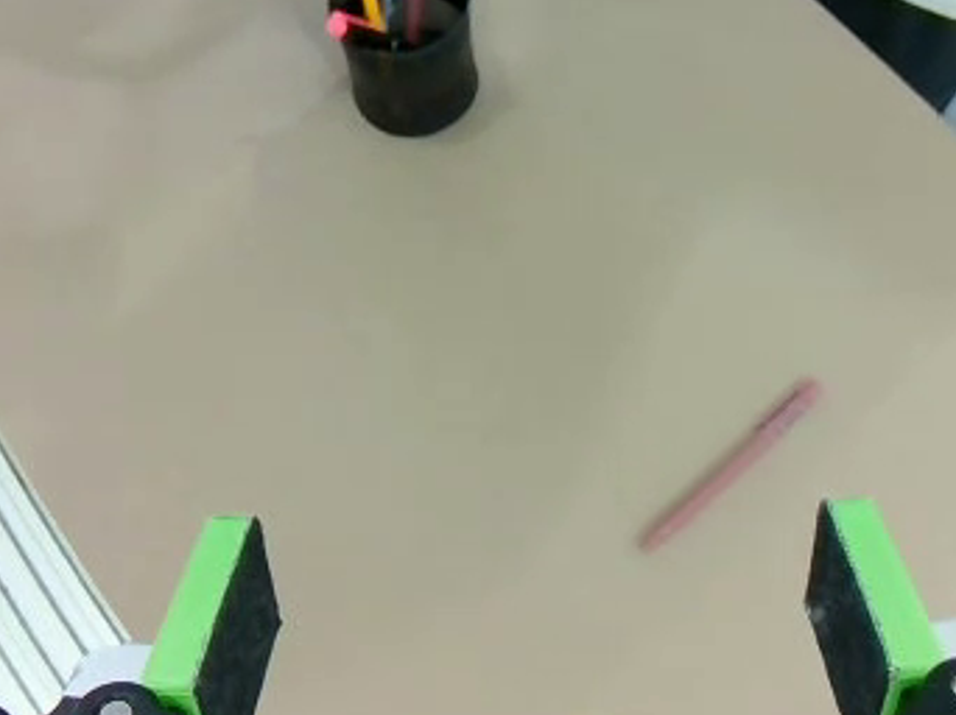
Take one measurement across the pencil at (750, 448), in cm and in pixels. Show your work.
Real span ≈ 13.9 cm
Edges: (646, 550), (817, 384)
Span in the image = √((817 - 646)² + (550 - 384)²) = 238 px
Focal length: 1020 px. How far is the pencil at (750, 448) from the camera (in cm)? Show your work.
Distance from the camera = focal length · real span / span in the image = 1020 · 13.9 / 238 = 59.6 cm
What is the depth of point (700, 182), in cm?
62.7
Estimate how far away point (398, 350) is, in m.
0.590
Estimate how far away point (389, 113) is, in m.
0.615
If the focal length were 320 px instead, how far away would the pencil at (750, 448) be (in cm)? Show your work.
Distance from the camera = focal length · real span / span in the image = 320 · 13.9 / 238 = 18.7 cm
